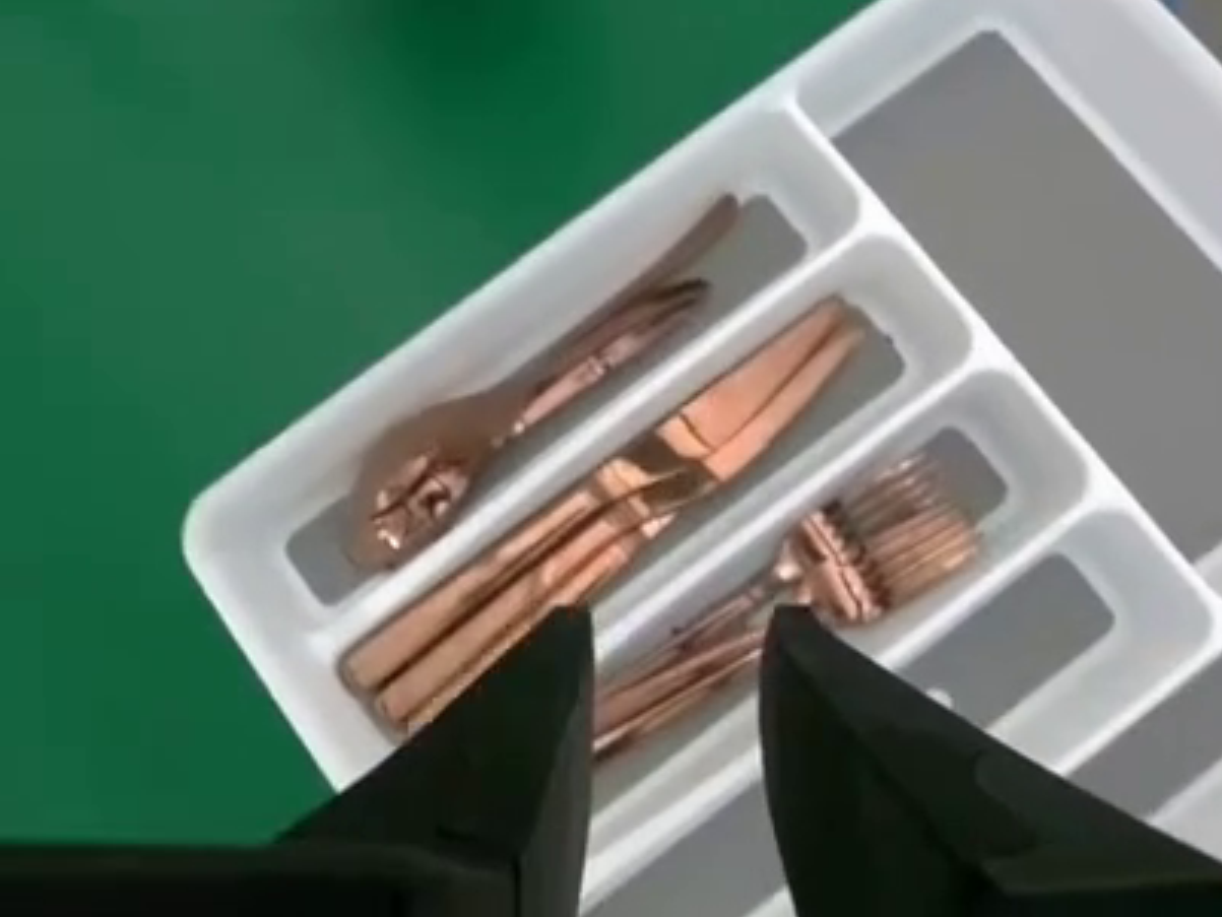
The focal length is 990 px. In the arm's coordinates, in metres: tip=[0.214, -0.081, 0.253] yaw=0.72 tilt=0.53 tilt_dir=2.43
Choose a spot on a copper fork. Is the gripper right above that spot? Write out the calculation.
Copper fork: pixel (888, 540)
Where the gripper would land: (668, 637)
Offset right in the picture ≈ 0.078 m
Offset up in the picture ≈ 0.034 m
Picture right, in the arm's axes = (cos(yaw), sin(yaw)) = (cos(0.72), sin(0.72)) = (0.752, 0.659)
Picture up, in the arm's axes = (-sin(yaw), cos(yaw)) = (-0.659, 0.752)
Move = offset right × picture right + offset up × picture up = 0.078 × (0.752, 0.659) + 0.034 × (-0.659, 0.752) = (0.036, 0.077) m
Goal = tip + move = (0.214, -0.081) + (0.036, 0.077) = (0.250, -0.004) m
Length of the move = √(0.036² + 0.077²) = 0.085 m
Lined up (within 0.02 m)? 0.085 ≥ 0.02, so no
